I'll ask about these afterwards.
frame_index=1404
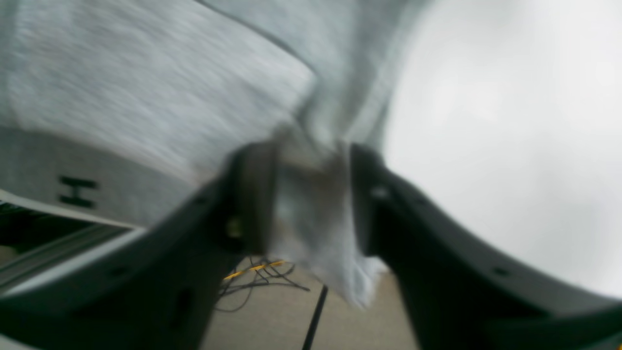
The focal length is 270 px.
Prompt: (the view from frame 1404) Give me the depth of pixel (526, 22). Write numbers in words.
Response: one hundred eleven millimetres

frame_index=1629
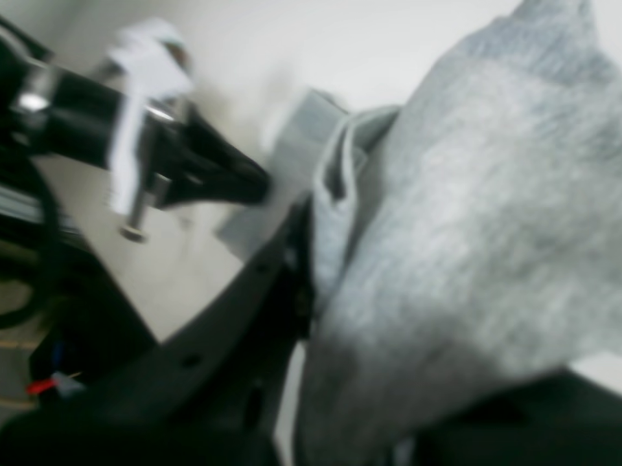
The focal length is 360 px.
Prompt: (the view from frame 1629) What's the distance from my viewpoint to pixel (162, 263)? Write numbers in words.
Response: three hundred fifty-six millimetres

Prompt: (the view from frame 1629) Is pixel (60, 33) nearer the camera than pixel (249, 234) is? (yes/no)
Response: no

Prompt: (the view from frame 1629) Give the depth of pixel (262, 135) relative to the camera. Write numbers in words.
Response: three hundred fifty-three millimetres

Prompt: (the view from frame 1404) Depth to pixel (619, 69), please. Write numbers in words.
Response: one hundred six millimetres

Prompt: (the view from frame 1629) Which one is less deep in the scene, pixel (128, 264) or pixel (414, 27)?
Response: pixel (414, 27)

